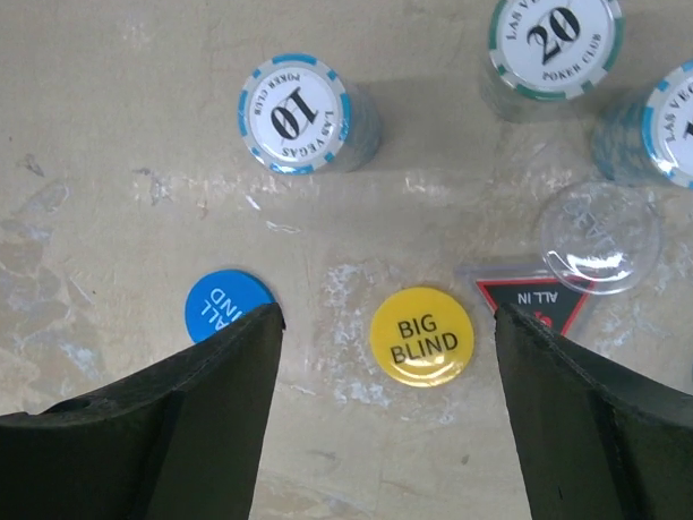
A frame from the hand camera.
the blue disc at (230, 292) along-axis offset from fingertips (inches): 2.9
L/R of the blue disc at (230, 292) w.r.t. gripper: left
